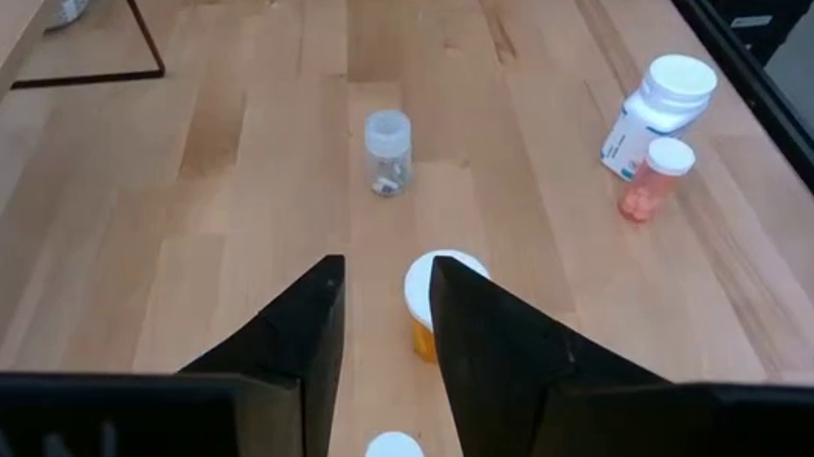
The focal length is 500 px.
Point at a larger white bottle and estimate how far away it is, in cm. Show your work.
Position in the image: (669, 101)
Endpoints: (617, 172), (697, 59)
Size in the image = √((697 − 617)² + (172 − 59)²) = 138 px
Real size ≈ 9.0 cm
Depth = focal length × real size / size in the image = 500 × 9.0 / 138 = 32.6 cm
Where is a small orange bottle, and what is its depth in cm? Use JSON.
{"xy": [669, 163], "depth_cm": 30.6}
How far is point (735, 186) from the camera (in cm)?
36.4
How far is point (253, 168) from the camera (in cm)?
41.6
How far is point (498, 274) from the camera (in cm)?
33.7
